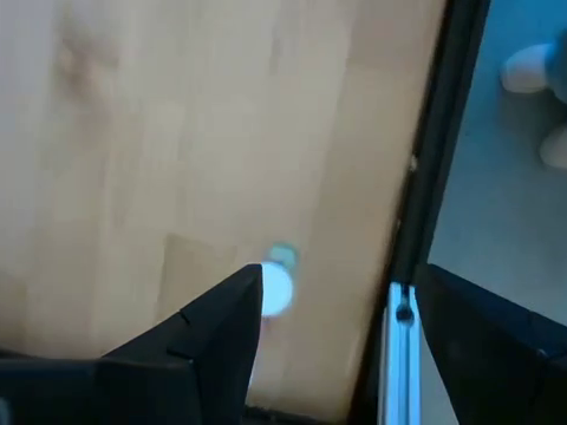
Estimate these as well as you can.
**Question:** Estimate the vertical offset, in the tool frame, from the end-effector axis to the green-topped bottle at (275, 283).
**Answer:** You'd move 4.6 centimeters down.

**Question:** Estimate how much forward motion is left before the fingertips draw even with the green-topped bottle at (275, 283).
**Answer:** Looks like 7.8 centimeters.

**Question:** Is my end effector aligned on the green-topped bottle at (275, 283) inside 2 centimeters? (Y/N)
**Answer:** N

